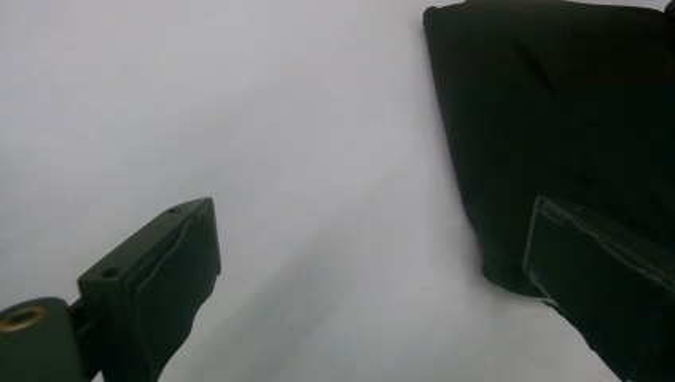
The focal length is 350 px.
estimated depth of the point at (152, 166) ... 169 millimeters
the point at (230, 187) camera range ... 168 millimeters
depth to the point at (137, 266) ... 65 millimeters
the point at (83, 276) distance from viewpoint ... 62 millimeters
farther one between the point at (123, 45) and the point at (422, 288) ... The point at (123, 45)
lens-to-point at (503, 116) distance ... 195 millimeters
